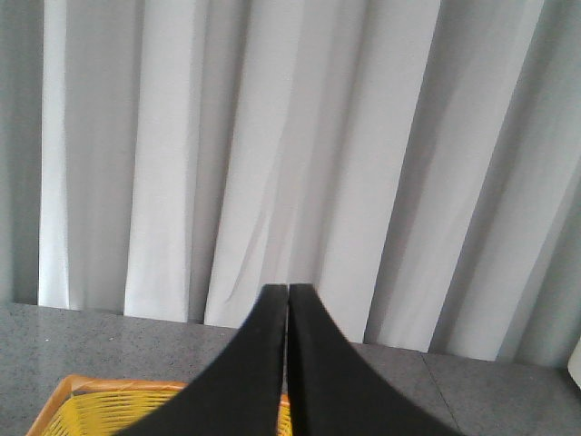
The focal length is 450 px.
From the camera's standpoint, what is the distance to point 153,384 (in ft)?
1.74

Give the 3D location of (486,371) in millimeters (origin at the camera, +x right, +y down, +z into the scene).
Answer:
(350, 290, 795)

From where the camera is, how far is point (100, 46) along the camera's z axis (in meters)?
0.62

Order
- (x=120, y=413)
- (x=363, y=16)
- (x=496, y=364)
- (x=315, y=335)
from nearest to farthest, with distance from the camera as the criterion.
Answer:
(x=315, y=335) < (x=120, y=413) < (x=363, y=16) < (x=496, y=364)

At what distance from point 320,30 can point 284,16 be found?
0.179ft

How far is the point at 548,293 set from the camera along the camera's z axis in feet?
2.66

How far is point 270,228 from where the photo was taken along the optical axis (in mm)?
693

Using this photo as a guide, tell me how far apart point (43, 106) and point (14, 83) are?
0.275 ft

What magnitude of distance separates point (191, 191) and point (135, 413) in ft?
0.98

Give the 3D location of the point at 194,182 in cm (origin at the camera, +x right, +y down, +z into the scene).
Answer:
(-13.7, -3.7, 66.1)

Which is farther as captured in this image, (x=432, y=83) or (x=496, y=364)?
(x=496, y=364)

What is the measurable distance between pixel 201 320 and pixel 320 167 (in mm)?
336

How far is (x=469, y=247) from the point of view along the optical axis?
78.0 cm

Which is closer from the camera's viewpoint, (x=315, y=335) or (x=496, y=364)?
(x=315, y=335)

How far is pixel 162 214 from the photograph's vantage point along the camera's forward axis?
0.68 m

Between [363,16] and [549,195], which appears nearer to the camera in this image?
[363,16]

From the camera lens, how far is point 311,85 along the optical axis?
639 millimetres

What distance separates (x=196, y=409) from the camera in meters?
0.06

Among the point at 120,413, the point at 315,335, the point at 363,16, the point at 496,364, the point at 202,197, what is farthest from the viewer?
the point at 496,364

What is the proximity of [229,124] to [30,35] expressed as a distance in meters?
0.30

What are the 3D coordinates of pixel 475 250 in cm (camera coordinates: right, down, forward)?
(32.4, 7.4, 77.7)

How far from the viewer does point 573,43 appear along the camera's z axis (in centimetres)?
64.0
